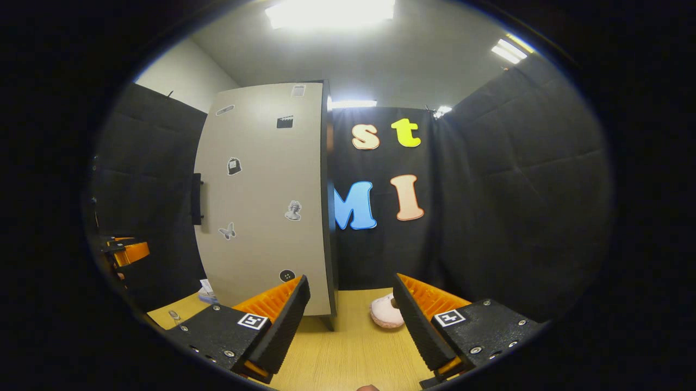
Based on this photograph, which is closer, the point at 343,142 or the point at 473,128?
the point at 473,128

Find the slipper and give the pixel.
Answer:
(386, 312)

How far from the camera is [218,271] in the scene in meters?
0.31

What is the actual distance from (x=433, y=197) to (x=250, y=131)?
98.1 cm

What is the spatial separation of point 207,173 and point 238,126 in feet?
0.54

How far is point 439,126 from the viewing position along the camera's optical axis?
3.393ft

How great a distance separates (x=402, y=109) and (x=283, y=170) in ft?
3.92

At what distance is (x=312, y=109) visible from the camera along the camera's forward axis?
394 millimetres

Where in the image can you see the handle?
(196, 199)

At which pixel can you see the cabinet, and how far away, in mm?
(261, 201), 357 mm

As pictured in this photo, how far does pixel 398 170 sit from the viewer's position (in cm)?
101.4

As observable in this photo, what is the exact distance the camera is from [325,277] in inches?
14.79

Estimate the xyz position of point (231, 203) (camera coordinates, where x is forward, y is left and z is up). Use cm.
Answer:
(34.5, 27.9, -1.2)

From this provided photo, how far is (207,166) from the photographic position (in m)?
0.34

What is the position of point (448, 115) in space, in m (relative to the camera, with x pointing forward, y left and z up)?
(0.933, -0.683, 0.663)

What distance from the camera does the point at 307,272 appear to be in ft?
1.19

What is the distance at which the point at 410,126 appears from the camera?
1.10 m

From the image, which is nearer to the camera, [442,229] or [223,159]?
[223,159]

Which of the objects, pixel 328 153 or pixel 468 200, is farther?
pixel 468 200

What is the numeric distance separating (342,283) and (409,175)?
2.690 ft
